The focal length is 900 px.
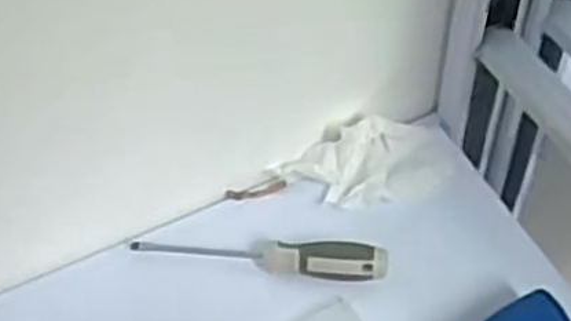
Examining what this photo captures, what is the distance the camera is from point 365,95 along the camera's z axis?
0.712 metres

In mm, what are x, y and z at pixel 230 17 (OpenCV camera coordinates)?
(-42, -108, 678)

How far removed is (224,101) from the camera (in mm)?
698

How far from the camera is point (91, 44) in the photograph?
66.3 centimetres

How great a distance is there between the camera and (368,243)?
0.663 m

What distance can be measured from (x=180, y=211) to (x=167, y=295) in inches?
3.13

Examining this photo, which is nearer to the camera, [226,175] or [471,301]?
[471,301]

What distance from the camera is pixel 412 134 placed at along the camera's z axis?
2.396 feet

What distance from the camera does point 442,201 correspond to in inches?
26.76

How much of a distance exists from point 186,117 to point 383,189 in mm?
161

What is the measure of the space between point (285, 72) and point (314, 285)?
6.54 inches

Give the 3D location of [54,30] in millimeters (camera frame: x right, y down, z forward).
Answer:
(-168, -94, 650)

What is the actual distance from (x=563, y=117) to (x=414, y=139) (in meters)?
0.134

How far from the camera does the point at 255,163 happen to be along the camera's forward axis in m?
0.712

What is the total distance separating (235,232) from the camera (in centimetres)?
68.9

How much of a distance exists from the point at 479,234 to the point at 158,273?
0.238 metres

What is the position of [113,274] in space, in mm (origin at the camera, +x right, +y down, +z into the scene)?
(-129, 86, 671)

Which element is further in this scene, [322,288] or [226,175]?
[226,175]

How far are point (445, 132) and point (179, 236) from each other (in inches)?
9.37

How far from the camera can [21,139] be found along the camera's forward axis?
663mm
